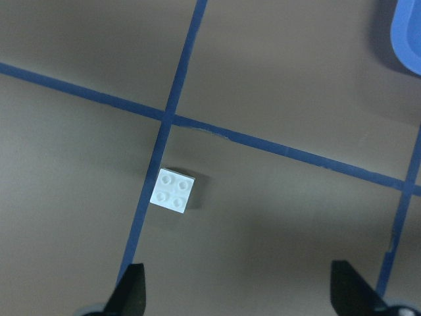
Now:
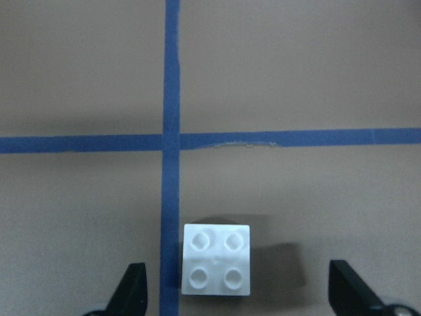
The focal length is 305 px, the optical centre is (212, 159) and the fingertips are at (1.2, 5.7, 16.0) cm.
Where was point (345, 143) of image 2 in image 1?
[268, 150]
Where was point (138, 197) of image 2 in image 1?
[141, 143]
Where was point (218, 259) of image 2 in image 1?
[172, 191]
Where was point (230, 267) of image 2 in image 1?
[177, 197]
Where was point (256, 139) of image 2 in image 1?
[217, 132]
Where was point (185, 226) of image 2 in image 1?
[160, 169]
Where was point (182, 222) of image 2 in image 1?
[161, 165]
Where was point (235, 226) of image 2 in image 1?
[186, 177]
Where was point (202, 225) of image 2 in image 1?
[169, 171]
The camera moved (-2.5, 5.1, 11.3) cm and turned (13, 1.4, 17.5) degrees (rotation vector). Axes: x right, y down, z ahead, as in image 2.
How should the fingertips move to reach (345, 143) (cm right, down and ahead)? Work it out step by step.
In image 1: (268, 150)
Lens distortion: small
Corrected for the turn = (268, 150) rotated by (-13, -1.4, -17.5) degrees = (266, 203)
Disparity in x = 266 - 345 = -79 px
Pixels from centre = 266 - 212 = 54 px
Depth = (focal length * move right - pixels from centre * move ahead) / disparity = (305 * (-2.5) - 54 * 11.3) / (-79) = (-762.5 - 610.2) / (-79) = -1372.7 / (-79) = 17.4 cm
Right of the camera = (x - centre x) * depth / focal length = (345 - 212) * 17.4 / 305 = 7.6 cm
Down from the camera = (y - centre y) * depth / focal length = (143 - 159) * 17.4 / 305 = -0.9 cm
Offset = (right, down, depth) - fingertips = (7.6, -0.9, 17.4) - (1.2, 5.7, 16.0) = (6.4, -6.6, 1.4) cm
Would the fingertips close on that exact spot? no
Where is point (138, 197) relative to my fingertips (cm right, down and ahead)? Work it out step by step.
In image 1: (141, 143)
Lens distortion: small
Corrected for the turn = (141, 143) rotated by (-13, -1.4, -17.5) degrees = (141, 236)
Disparity in y = 236 - 197 = 39 px
Pixels from centre = 236 - 159 = 77 px
Depth = (focal length * move down - pixels from centre * move ahead) / disparity = (305 * 5.1 - 77 * 11.3) / 39 = (1555.5 - 870.1) / 39 = 685.4 / 39 = 17.6 cm
Right of the camera = (x - centre x) * depth / focal length = (138 - 212) * 17.6 / 305 = -4.3 cm
Down from the camera = (y - centre y) * depth / focal length = (197 - 159) * 17.6 / 305 = 2.2 cm
Offset = (right, down, depth) - fingertips = (-4.3, 2.2, 17.6) - (1.2, 5.7, 16.0) = (-5.5, -3.5, 1.6) cm
Would the fingertips close on that exact spot? no
